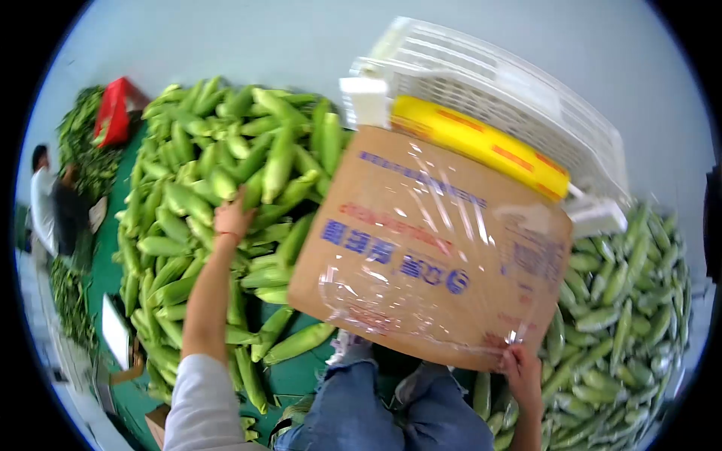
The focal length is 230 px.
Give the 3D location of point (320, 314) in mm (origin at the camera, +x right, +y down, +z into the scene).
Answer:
(-75, 138, 336)

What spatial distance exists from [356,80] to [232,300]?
1.903 feet

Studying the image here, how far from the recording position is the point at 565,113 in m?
0.248

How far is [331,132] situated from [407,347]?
0.543 meters

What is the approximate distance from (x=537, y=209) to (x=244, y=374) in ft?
2.826

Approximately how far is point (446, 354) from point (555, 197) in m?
0.387

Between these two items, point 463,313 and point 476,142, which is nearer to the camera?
point 463,313

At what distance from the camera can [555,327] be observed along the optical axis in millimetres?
435

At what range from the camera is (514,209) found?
360 millimetres

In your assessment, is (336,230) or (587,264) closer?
(336,230)

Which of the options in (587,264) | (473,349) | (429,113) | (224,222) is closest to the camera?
(473,349)

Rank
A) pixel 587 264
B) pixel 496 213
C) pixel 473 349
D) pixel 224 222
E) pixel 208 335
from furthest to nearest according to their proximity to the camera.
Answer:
pixel 587 264 > pixel 224 222 > pixel 496 213 > pixel 473 349 > pixel 208 335

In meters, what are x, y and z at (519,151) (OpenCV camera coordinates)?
(0.309, -0.153, 0.385)

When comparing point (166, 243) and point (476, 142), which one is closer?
point (476, 142)

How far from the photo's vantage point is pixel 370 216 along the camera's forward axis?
36.1 cm

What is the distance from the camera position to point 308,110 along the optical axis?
2.117 feet

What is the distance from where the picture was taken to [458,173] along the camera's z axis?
0.380 m

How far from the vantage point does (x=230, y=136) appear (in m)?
0.606

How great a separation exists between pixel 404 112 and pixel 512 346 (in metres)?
0.478

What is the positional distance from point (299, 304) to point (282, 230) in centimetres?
26.3

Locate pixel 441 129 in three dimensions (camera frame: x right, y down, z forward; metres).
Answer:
(0.140, -0.185, 0.406)

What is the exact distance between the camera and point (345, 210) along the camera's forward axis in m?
0.359

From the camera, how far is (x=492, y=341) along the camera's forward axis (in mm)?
320
